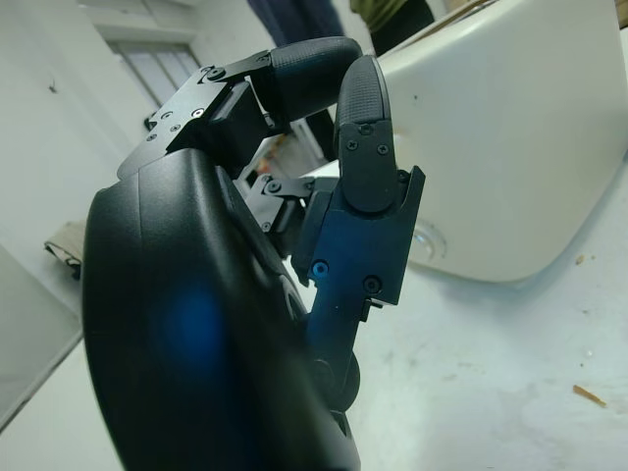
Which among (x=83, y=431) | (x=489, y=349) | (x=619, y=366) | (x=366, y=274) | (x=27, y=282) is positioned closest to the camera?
(x=366, y=274)

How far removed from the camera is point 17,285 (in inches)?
46.26

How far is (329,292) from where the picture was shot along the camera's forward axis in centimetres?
7.7

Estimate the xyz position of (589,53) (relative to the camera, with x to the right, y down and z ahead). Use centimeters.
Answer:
(17.0, -10.5, 16.9)

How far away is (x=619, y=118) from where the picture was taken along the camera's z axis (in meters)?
0.206

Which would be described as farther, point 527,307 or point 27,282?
point 27,282

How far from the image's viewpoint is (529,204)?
163mm

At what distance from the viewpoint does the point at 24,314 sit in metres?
1.160

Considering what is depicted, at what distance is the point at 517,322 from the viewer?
17.6 cm

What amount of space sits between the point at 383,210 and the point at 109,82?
2.527m

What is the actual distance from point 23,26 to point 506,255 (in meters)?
2.452

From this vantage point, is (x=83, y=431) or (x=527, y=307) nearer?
(x=527, y=307)

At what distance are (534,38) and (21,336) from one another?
167.3 cm

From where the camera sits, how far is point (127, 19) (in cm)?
229.3

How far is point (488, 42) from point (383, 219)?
113 millimetres

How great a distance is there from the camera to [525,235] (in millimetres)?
169

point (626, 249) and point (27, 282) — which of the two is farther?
point (27, 282)

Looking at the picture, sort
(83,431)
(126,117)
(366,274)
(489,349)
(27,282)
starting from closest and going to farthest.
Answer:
1. (366,274)
2. (489,349)
3. (83,431)
4. (27,282)
5. (126,117)

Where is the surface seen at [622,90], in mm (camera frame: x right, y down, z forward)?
(232, -101, 204)

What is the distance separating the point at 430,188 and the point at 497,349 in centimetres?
10.1

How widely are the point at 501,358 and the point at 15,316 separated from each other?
1.624 meters

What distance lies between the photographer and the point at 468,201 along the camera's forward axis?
0.166 m

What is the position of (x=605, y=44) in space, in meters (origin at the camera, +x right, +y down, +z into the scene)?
(0.196, -0.120, 0.181)
